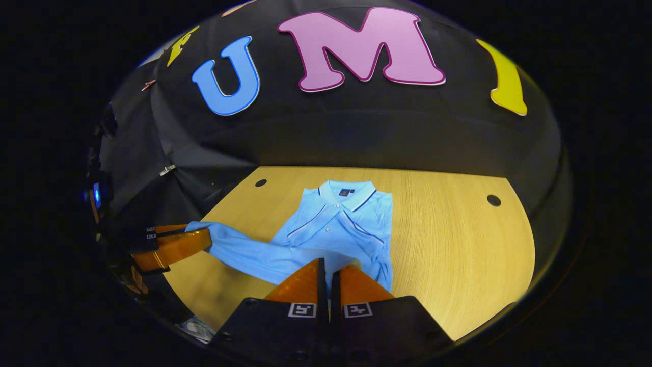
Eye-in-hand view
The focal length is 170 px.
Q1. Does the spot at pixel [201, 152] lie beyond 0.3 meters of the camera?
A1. Yep

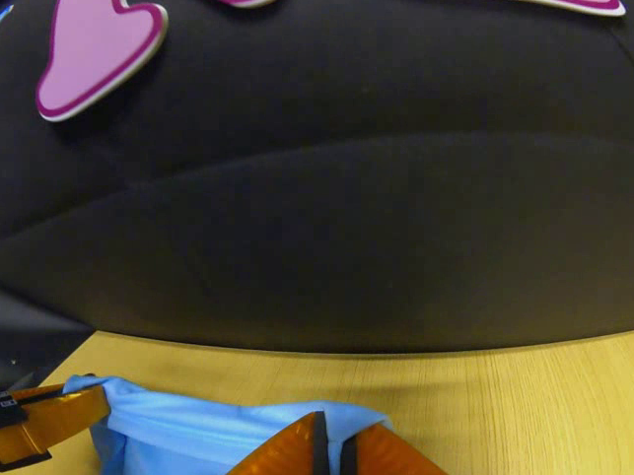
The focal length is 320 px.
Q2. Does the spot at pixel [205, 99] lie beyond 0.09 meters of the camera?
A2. Yep

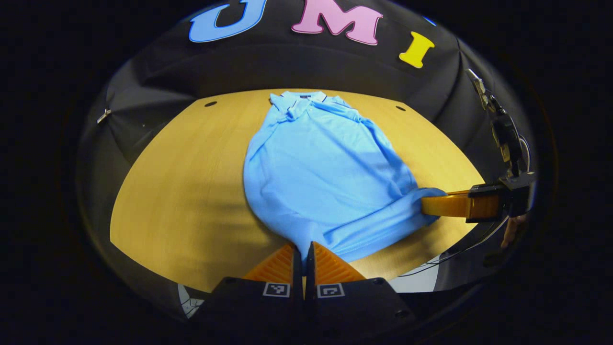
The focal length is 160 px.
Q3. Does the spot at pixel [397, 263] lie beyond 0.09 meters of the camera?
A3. Yep

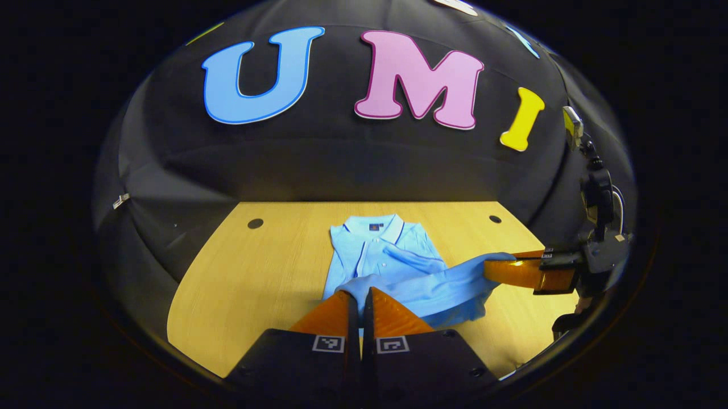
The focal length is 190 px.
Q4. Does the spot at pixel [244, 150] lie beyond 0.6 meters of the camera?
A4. Nope

